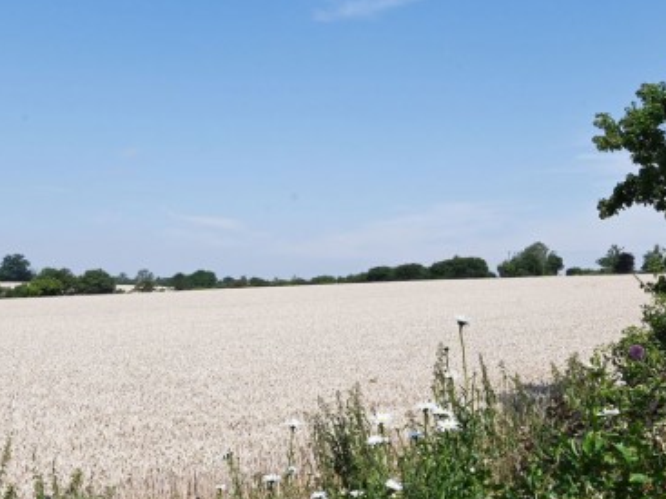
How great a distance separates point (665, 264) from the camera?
896cm

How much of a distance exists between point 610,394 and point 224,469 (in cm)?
362

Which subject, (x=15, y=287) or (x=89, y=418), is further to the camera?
(x=15, y=287)

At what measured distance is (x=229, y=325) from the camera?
2316cm

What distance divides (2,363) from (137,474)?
384 inches

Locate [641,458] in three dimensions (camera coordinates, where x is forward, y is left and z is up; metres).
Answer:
(3.80, -1.49, -1.01)

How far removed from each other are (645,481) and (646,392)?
1541mm

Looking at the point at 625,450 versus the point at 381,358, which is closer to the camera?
the point at 625,450

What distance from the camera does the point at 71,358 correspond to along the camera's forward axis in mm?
16253

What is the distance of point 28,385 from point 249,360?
13.6 feet

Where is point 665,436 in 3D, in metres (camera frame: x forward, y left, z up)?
(4.21, -1.78, -1.01)

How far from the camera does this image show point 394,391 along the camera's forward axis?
11.0 m

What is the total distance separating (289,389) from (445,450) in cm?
779

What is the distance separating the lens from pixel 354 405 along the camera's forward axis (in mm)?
5816

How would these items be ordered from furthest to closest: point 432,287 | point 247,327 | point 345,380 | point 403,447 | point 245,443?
point 432,287
point 247,327
point 345,380
point 245,443
point 403,447

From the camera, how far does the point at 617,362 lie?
21.6ft

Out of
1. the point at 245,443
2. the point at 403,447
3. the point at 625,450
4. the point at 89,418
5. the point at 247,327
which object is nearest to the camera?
the point at 625,450

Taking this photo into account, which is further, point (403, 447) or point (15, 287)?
point (15, 287)

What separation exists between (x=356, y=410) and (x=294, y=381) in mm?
7183

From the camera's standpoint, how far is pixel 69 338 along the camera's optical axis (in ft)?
66.7

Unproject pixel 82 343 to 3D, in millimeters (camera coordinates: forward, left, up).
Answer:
(18994, 5991, -2276)

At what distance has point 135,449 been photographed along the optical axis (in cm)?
832

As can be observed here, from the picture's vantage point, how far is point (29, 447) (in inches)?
334
